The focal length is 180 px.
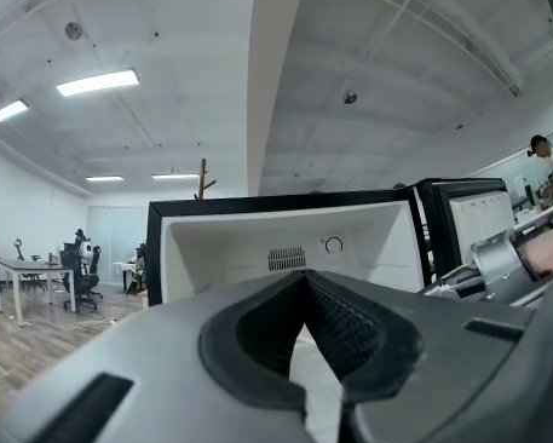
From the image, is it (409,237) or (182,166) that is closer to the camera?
(409,237)

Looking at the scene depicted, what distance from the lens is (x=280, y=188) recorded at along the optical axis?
535.4 centimetres

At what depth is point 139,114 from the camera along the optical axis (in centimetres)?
269.0

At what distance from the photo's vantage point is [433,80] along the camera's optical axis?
6.061 ft

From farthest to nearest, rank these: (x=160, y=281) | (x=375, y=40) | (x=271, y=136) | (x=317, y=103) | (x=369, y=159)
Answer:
(x=369, y=159) → (x=271, y=136) → (x=317, y=103) → (x=375, y=40) → (x=160, y=281)

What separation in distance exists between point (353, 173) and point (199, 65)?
4.606 m

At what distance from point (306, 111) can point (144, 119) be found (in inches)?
125.33

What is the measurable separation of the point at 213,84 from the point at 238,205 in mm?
3098

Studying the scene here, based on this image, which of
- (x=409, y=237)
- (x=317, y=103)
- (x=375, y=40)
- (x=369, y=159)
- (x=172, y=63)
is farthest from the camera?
(x=369, y=159)

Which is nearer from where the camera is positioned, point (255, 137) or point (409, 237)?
point (409, 237)

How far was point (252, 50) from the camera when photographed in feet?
2.337

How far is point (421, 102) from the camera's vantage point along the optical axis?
2.401 meters

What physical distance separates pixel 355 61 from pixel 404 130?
2.430 m

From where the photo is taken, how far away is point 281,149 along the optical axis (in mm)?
4027

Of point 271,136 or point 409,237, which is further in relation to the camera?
point 271,136

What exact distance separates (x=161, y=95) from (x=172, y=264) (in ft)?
11.464

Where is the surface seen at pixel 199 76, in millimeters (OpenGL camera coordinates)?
(-1244, 2095, -2128)

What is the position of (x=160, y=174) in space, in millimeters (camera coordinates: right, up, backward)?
(-3434, 1232, -4846)

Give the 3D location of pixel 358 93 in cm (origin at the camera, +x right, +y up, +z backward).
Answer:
(137.7, 213.6, -240.0)

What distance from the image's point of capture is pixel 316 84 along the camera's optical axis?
88.93 inches

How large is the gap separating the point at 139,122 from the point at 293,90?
3113mm

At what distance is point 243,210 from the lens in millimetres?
237

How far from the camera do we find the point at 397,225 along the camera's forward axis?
281 millimetres
